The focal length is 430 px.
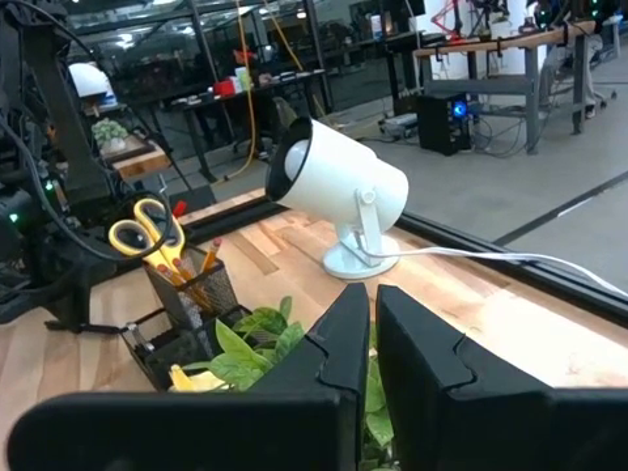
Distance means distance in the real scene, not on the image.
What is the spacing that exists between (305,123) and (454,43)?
3237 millimetres

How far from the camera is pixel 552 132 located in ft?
11.30

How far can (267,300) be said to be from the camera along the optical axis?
54.1 cm

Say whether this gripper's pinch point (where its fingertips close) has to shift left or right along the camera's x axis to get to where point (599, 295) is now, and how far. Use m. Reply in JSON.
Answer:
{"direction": "right", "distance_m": 0.254}

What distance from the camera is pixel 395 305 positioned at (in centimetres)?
9.1

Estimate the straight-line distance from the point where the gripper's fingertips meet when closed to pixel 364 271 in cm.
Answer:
42.6

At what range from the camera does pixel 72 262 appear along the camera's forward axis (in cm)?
49.7

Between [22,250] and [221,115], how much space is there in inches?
153.81

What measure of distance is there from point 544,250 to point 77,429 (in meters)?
2.24

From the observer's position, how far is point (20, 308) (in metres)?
0.47

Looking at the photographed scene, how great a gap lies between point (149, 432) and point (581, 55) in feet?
12.83

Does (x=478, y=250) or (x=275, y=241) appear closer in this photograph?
(x=478, y=250)

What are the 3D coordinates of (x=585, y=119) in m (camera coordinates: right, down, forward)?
(2.350, -1.003, 3.521)

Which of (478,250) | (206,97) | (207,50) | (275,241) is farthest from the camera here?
(207,50)

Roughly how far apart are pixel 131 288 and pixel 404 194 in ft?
1.41

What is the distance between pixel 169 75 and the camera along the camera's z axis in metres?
4.28

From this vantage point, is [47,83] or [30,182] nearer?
[30,182]

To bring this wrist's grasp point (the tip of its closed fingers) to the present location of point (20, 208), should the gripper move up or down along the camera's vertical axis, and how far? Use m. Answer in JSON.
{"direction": "up", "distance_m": 0.044}

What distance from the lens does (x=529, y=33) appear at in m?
3.02

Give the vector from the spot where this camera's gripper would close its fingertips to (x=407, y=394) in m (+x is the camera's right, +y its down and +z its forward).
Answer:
(0.000, 0.012, -0.030)

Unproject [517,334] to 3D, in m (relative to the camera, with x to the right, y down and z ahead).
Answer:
(0.189, 0.091, 0.384)

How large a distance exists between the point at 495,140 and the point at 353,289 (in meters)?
3.83

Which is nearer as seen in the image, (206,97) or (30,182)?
(30,182)

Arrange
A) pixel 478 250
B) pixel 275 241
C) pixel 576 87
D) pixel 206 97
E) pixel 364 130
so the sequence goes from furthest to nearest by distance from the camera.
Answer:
pixel 364 130
pixel 206 97
pixel 576 87
pixel 275 241
pixel 478 250

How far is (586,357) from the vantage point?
0.34 meters

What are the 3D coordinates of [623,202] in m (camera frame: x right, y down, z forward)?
(1.682, -0.181, 2.202)

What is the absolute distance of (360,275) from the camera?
53.1 centimetres
